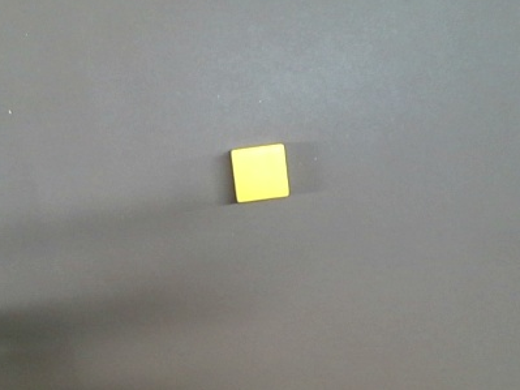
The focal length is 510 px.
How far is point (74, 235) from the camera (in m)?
0.541
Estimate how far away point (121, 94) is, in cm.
51.1
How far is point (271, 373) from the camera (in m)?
0.570
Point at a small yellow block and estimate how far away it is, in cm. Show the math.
Location: (260, 167)
Edges: (233, 176), (287, 169)
Size in the image = sqrt((287 - 233)**2 + (176 - 169)**2) = 54 px
True size ~ 5.5 cm
Depth = focal length * true size / size in the image = 510 * 5.5 / 54 = 51.9 cm
